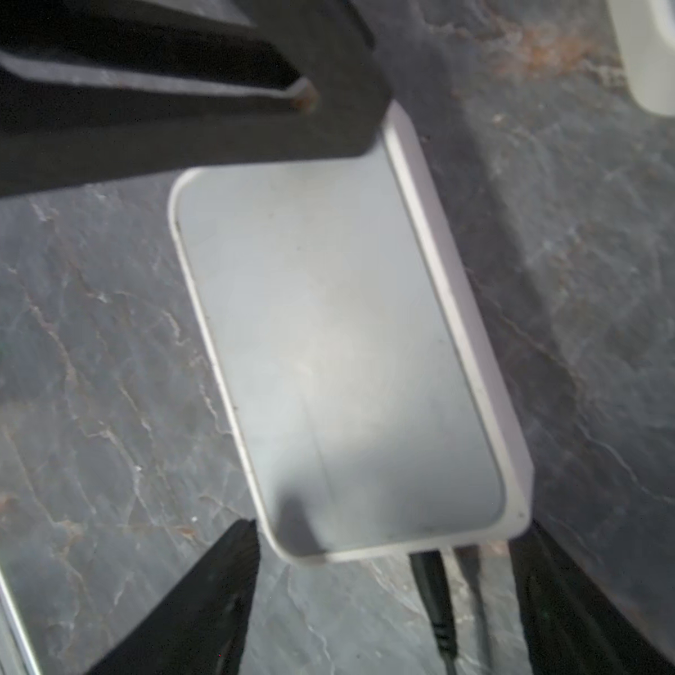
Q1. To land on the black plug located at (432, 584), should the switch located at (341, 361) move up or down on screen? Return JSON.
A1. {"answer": "down"}

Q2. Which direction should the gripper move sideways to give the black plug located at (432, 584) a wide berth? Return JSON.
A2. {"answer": "left"}

